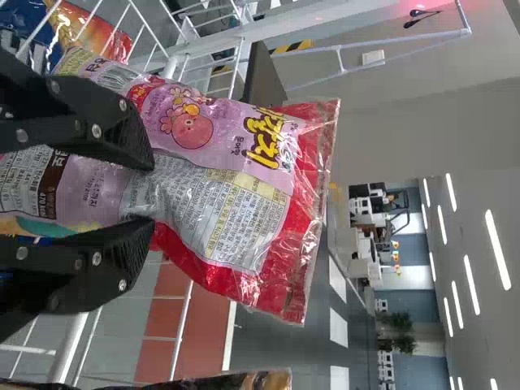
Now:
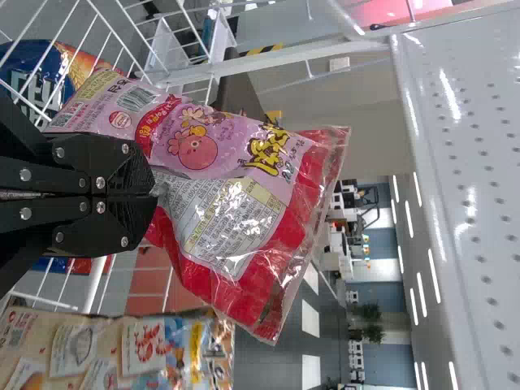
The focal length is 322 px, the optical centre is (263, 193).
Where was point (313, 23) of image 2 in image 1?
hidden
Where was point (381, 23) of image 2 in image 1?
[422, 9]
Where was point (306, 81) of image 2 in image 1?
[339, 76]
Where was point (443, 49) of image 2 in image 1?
out of view
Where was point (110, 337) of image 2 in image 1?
out of view
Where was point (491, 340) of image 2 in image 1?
out of view
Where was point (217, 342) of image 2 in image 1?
out of view
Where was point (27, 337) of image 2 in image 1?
out of view
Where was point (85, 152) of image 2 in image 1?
on the gripper
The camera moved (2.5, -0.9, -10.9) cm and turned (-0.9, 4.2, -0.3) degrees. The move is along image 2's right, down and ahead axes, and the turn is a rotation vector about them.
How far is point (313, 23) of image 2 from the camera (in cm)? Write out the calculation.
Match in image 1: hidden, so can't triangulate
Estimated depth: about 207.6 cm
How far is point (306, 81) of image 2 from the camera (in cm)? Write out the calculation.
Match in image 1: (339, 76)
Lens distortion: small
With the camera's turn undone = (339, 76) rotated by (0.9, -4.2, 0.3) degrees = (315, 72)
Parallax in x = 315 - 306 = 9 px, too small to triangulate
Estimated depth: about 189.5 cm
